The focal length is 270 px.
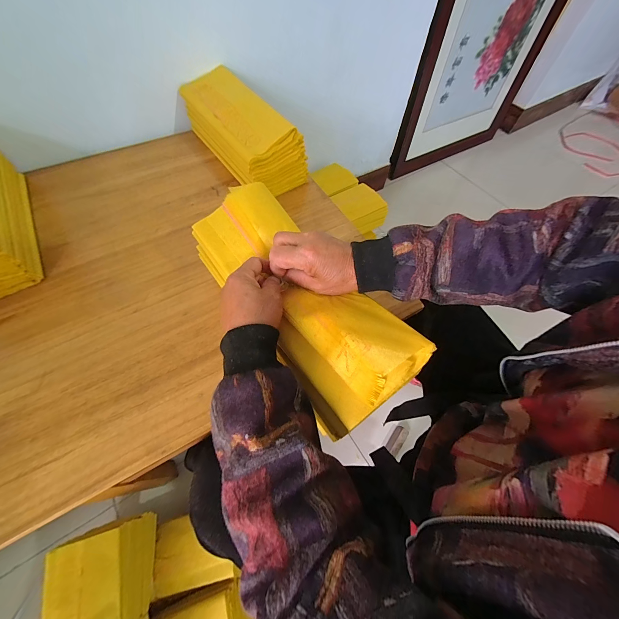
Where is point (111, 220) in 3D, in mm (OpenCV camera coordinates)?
(-373, -168, 503)

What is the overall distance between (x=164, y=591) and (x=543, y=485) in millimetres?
723

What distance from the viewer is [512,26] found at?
99.8 cm

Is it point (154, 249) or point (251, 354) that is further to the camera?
point (154, 249)

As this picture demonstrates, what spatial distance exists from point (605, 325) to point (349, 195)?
729mm

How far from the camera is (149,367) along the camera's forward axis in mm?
376

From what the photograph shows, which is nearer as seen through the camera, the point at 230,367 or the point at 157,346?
the point at 230,367

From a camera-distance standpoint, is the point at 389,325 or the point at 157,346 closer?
the point at 389,325

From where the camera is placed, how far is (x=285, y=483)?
0.195 m

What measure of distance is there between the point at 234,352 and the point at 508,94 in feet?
5.945

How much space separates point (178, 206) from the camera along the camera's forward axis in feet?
1.730

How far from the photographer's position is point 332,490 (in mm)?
213

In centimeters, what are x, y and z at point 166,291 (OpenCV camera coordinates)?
(-23.2, -3.0, 43.3)

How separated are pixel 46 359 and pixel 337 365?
16.36 inches

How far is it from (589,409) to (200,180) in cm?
66.3

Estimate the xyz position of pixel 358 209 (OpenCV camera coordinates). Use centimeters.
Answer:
(14.8, -30.0, 80.3)

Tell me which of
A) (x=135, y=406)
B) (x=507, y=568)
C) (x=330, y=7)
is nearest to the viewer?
(x=507, y=568)

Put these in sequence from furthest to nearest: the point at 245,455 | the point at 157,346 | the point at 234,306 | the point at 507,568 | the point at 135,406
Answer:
1. the point at 157,346
2. the point at 135,406
3. the point at 234,306
4. the point at 245,455
5. the point at 507,568

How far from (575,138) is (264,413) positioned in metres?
2.177

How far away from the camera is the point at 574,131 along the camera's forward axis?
1.466m

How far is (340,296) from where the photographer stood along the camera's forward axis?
31.7 cm

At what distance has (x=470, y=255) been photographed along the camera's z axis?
0.868 ft

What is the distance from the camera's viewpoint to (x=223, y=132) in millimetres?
507
